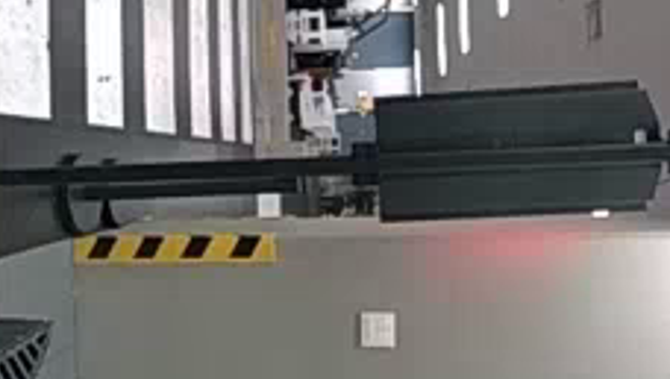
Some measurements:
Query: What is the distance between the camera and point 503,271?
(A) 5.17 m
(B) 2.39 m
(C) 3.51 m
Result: B
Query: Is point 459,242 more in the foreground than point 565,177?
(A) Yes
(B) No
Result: B
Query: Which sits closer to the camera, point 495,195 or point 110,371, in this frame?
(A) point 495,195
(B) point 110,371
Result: A
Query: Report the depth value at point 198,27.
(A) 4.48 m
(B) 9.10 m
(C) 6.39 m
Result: A
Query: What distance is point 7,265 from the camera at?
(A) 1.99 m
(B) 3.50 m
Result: A
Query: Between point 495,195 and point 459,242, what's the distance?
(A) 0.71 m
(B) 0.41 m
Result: A
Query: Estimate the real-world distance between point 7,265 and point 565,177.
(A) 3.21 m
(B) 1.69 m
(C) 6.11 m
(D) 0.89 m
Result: B
